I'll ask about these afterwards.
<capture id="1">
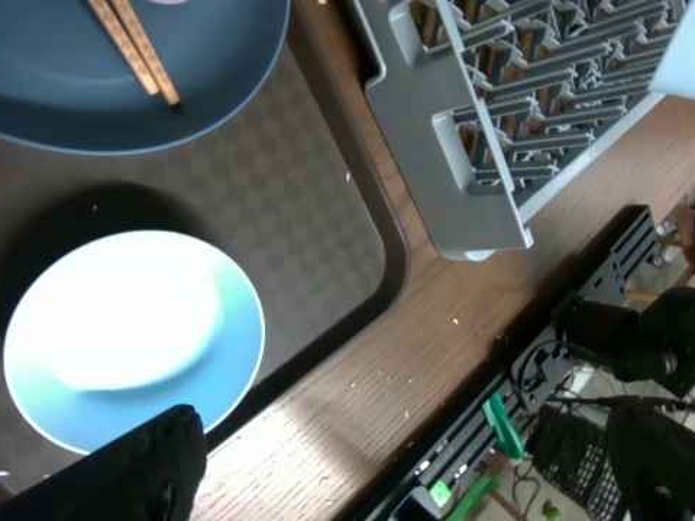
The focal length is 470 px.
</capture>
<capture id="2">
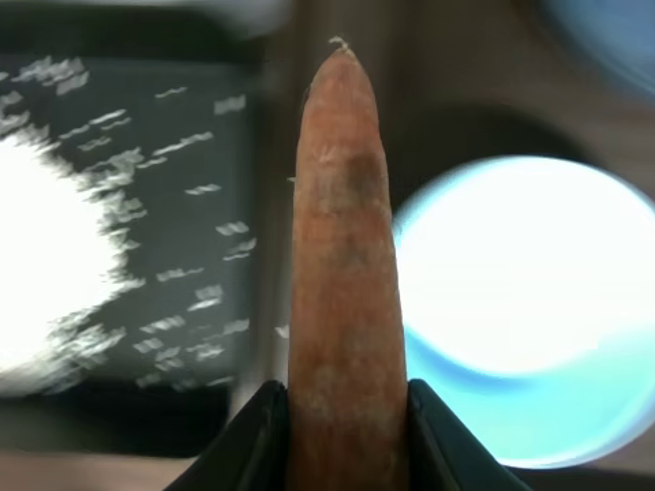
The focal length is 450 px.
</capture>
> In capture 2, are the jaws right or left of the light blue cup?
left
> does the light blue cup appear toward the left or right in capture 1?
left
